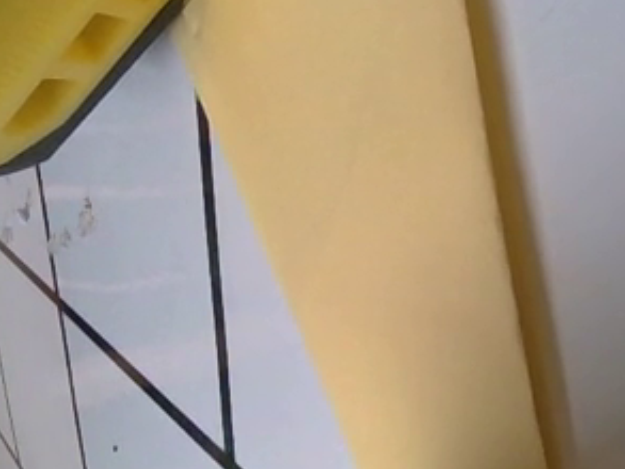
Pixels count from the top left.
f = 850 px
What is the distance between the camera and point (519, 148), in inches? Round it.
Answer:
Close to 3 in.
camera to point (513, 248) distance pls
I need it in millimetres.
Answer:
About 75 mm.
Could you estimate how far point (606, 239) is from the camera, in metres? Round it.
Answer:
0.07 m from the camera.
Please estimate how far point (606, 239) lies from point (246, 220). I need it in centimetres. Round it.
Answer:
Just about 7 cm.
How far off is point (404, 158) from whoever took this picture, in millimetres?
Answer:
83 mm.
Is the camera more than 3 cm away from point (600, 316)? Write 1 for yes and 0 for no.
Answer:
1
